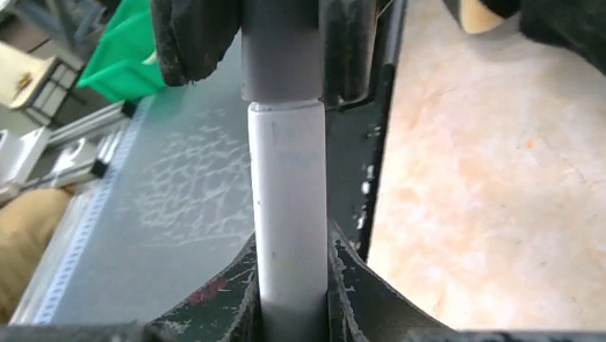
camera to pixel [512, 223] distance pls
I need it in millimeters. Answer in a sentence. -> The z-distance from the camera to pixel [512, 223] is 340 mm.
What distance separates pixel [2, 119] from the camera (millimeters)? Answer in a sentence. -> Pixel [2, 119] appears at a camera distance of 3665 mm.
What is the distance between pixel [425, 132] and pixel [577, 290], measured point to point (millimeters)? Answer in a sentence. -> From pixel [425, 132] to pixel [577, 290] it is 184 mm.
